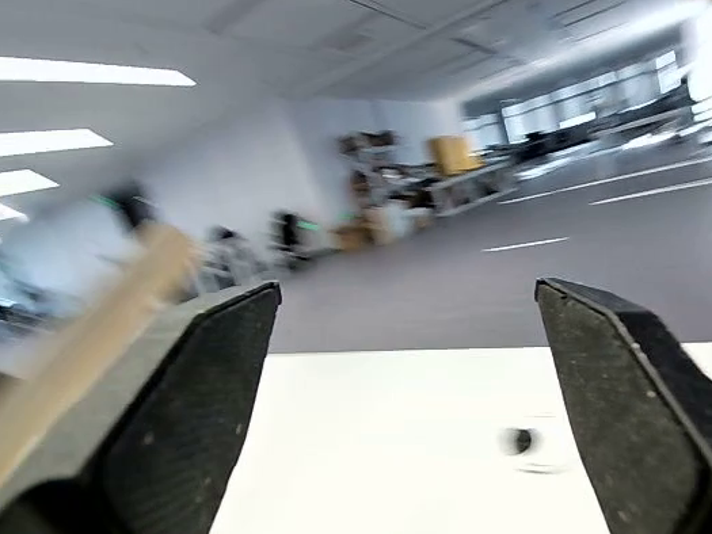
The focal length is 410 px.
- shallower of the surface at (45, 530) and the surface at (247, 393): the surface at (45, 530)
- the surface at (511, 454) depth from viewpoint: 27.1 centimetres
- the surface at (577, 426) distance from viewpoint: 7.8 centimetres
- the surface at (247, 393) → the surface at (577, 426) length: 6.5 centimetres
